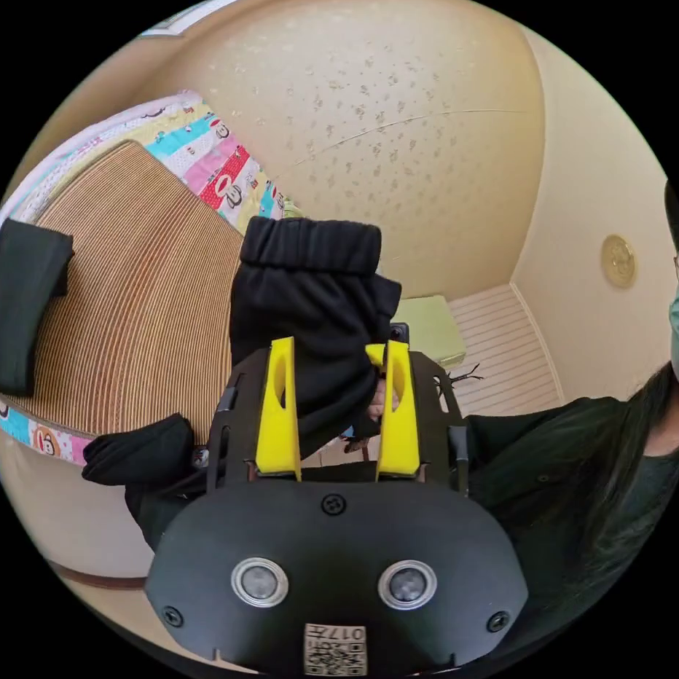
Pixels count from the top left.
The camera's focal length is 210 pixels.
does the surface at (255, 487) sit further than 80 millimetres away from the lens Nope
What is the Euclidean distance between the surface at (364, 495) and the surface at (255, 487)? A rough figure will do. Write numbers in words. Thirty-one millimetres
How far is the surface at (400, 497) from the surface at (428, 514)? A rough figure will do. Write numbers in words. Ten millimetres
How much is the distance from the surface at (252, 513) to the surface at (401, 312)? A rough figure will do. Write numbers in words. One thousand nine hundred sixty-eight millimetres
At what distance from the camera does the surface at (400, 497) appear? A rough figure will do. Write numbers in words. Forty-six millimetres
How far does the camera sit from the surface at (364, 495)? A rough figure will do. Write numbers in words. Forty-seven millimetres
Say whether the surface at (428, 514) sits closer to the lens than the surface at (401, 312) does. Yep
